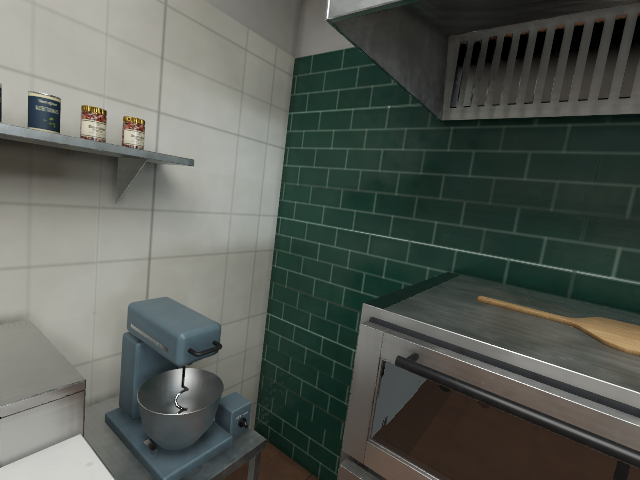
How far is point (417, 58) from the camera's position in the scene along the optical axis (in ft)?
3.620

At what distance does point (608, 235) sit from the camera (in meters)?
1.099

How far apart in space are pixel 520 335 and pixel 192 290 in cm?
137.1

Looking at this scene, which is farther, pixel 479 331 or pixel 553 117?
pixel 553 117

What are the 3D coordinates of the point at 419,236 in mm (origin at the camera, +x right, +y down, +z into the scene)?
(442, -16, 1476)

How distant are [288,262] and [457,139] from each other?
1.089 metres

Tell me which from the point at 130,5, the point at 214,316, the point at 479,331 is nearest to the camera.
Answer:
the point at 479,331

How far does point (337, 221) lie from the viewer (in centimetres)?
173.1

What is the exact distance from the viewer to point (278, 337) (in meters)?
2.002

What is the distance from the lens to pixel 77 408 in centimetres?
81.2

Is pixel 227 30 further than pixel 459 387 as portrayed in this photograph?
Yes

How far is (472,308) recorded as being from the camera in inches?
34.77

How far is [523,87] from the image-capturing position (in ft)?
3.900

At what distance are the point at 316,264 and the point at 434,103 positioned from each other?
96.7cm

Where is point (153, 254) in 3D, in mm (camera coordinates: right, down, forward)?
(-710, 62, 1416)

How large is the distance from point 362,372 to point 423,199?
0.914m

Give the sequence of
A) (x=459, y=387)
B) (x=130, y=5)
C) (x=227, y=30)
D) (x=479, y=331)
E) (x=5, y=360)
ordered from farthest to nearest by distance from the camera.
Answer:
(x=227, y=30), (x=130, y=5), (x=5, y=360), (x=479, y=331), (x=459, y=387)

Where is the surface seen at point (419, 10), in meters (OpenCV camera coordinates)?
(0.301, -0.695, 1.005)

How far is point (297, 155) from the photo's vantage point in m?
1.879

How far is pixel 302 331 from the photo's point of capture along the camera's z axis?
1.890m

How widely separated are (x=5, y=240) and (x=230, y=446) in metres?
1.002

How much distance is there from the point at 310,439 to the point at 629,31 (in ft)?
7.194
